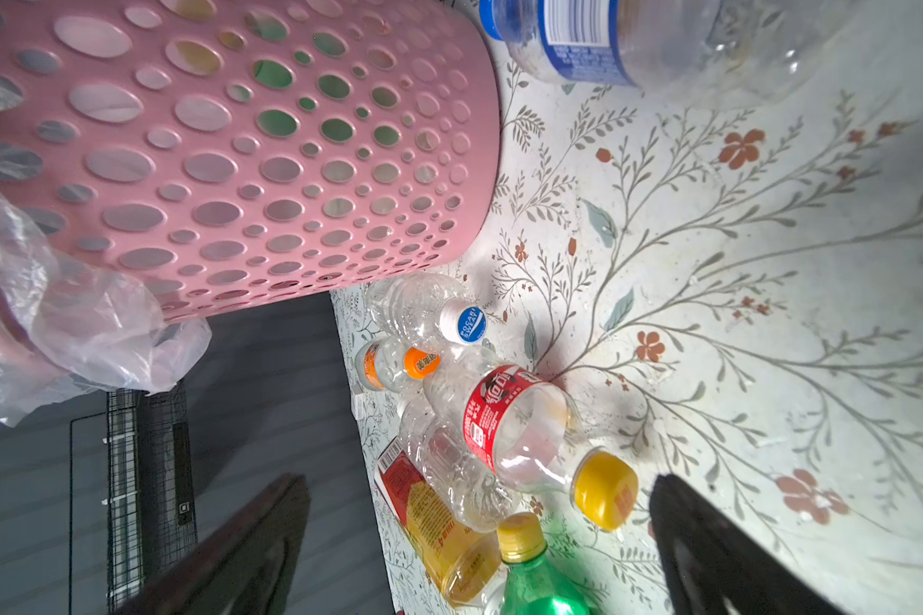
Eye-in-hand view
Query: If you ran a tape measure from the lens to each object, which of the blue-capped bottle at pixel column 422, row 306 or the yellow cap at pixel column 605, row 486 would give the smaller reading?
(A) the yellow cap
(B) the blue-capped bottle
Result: (A)
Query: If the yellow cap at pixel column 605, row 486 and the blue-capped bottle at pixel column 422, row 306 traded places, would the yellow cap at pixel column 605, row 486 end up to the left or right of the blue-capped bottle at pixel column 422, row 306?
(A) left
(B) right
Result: (A)
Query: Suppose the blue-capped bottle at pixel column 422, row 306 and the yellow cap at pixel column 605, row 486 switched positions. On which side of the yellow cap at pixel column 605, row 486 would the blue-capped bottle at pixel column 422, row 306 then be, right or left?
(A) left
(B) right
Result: (B)
